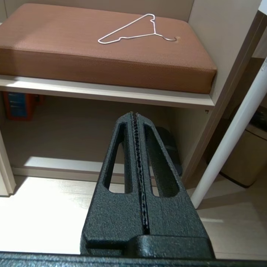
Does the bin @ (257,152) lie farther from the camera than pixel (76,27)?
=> yes
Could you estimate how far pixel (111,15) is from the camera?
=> around 0.915 m
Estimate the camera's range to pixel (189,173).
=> around 0.912 m
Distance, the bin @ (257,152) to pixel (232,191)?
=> around 0.198 m
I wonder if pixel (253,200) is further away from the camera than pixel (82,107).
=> no
